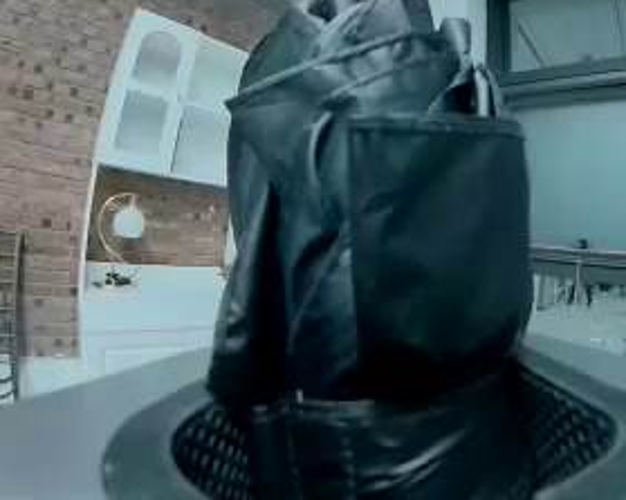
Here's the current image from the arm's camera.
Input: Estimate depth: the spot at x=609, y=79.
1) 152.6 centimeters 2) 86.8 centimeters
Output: 2)
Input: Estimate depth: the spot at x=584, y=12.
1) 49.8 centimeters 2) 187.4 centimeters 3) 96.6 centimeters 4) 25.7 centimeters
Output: 3)
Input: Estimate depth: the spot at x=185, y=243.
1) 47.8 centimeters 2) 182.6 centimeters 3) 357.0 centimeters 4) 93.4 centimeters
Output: 2)
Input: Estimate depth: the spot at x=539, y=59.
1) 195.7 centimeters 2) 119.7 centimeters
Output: 2)
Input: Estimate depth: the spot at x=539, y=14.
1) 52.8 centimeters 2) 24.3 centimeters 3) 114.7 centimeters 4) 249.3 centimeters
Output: 3)
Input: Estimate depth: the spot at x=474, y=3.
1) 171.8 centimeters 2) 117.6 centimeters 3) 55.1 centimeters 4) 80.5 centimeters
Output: 2)
